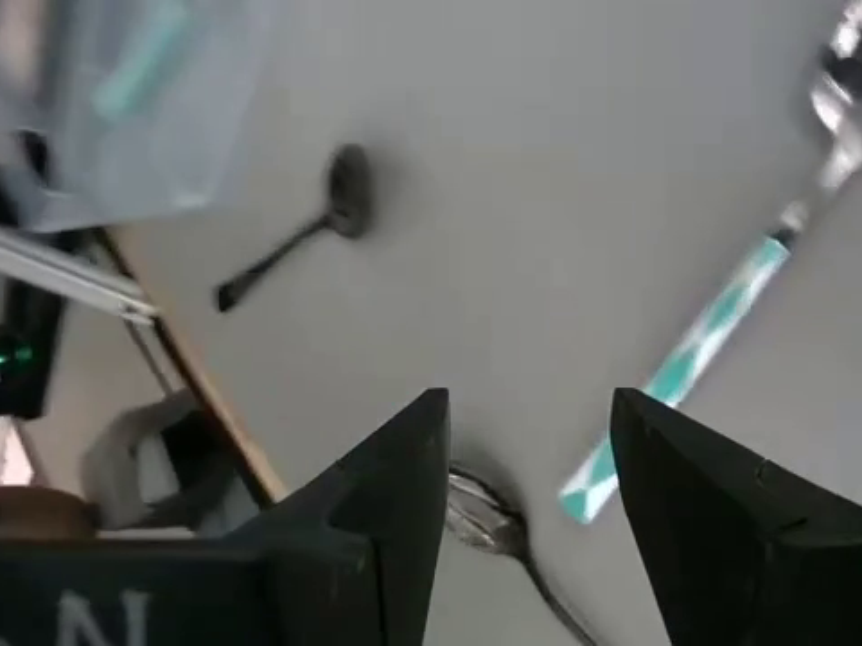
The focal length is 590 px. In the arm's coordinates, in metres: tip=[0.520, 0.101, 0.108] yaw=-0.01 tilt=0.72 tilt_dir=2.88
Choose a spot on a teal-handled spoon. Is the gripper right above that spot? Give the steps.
Teal-handled spoon: pixel (730, 322)
Going straight down, the gripper lands at: (716, 336)
Offset right in the image ≈ 0.004 m
Offset up in the image ≈ 0.004 m
Image right, in the arm's axes = (cos(yaw), sin(yaw)) = (cos(-0.01), sin(-0.01)) = (1.000, -0.010)
Image up, in the arm's axes = (-sin(yaw), cos(yaw)) = (0.010, 1.000)
Move = offset right · image right + offset up · image up = 0.004 · (1.000, -0.010) + 0.004 · (0.010, 1.000) = (0.004, 0.004) m
Target = tip + move = (0.520, 0.101) + (0.004, 0.004) = (0.524, 0.105) m
Distance to move = √(0.004² + 0.004²) = 0.006 m
Lined up (within 0.02 m)? 0.006 < 0.02, so yes
